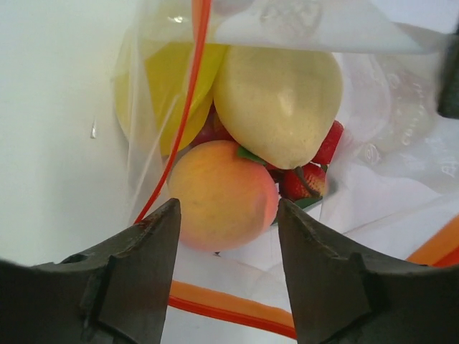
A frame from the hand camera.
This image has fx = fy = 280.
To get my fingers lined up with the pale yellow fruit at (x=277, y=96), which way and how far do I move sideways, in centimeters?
Right 2.7 centimeters
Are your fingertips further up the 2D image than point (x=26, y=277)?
Yes
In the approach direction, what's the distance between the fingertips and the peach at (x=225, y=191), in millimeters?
15 millimeters
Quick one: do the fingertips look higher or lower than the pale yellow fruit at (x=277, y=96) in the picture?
Lower
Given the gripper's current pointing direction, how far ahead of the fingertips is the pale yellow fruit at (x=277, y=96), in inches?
1.7 inches
